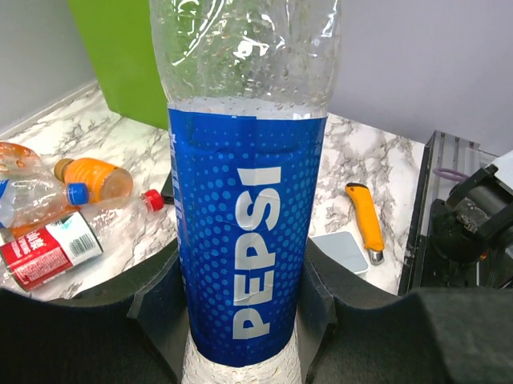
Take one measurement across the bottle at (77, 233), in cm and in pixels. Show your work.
Actual size ~ 5.9 cm
Edge pixels: (69, 215), (88, 258)
Apparent size = sqrt((88 - 69)**2 + (258 - 215)**2) = 47 px
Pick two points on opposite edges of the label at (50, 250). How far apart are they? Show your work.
Actual size ~ 5.6 cm
Edge pixels: (40, 229), (61, 272)
Apparent size = sqrt((61 - 40)**2 + (272 - 229)**2) = 48 px
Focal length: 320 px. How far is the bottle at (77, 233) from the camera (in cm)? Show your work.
Depth = focal length * actual size / apparent size = 320 * 5.9 / 47 = 40.2 cm
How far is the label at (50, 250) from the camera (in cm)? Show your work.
Depth = focal length * actual size / apparent size = 320 * 5.6 / 48 = 37.3 cm
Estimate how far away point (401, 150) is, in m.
0.64
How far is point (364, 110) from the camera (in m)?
0.71
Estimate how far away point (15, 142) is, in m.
0.56
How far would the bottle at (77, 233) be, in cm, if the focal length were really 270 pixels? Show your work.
Depth = focal length * actual size / apparent size = 270 * 5.9 / 47 = 33.9 cm
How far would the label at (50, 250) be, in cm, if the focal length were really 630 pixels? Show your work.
Depth = focal length * actual size / apparent size = 630 * 5.6 / 48 = 73.5 cm
